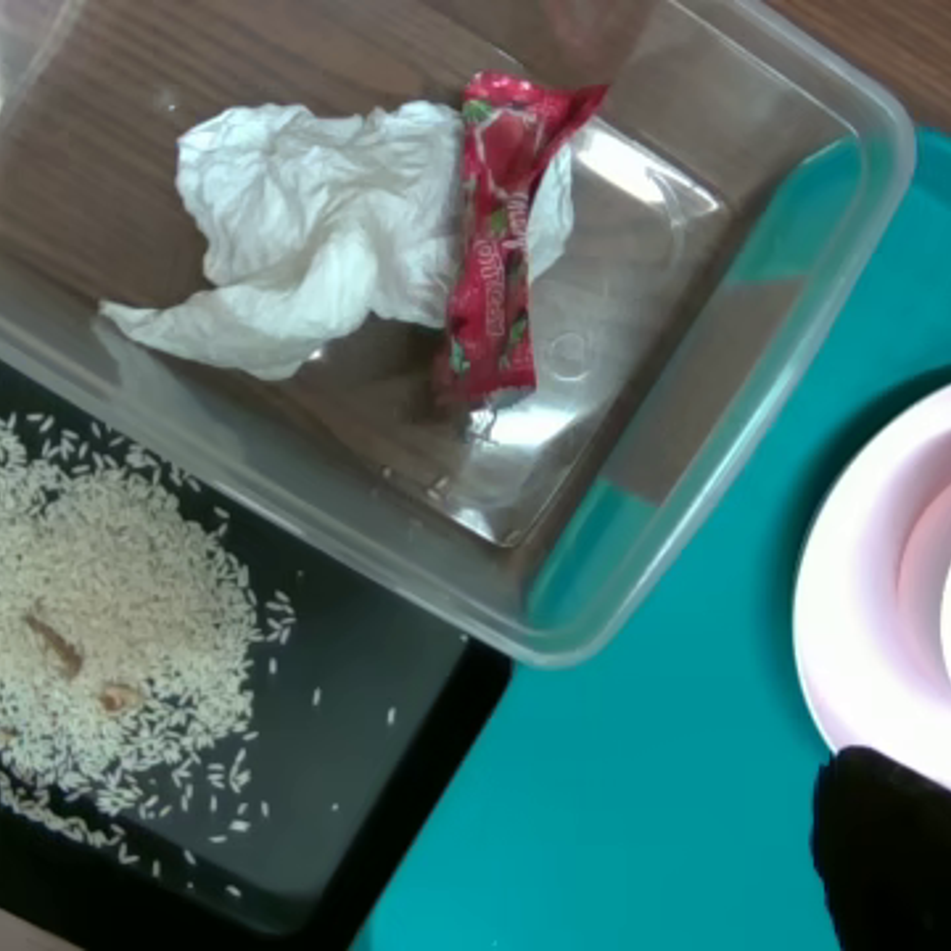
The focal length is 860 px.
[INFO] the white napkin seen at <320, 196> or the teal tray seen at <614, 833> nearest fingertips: white napkin
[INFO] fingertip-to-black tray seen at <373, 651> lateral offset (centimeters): 1.5 left
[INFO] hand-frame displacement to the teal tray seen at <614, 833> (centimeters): 8.4 right, then 21.5 down, then 18.2 forward
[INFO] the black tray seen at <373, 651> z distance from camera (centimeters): 34.2
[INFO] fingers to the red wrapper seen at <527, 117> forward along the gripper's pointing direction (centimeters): 25.3
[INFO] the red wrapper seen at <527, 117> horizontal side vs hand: right
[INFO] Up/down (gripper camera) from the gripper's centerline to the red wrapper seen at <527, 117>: up
